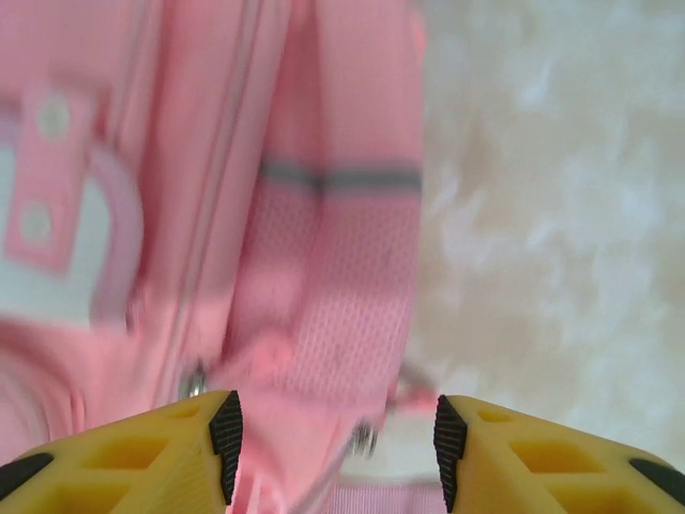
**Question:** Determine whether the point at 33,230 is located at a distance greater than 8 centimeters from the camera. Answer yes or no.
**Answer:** yes

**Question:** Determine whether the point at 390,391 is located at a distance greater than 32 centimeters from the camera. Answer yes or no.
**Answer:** no

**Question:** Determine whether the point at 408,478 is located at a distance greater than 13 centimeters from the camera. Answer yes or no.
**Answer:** yes

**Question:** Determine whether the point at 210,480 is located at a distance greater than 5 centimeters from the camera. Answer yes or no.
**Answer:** yes

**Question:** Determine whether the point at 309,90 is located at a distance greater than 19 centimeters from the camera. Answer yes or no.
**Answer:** no

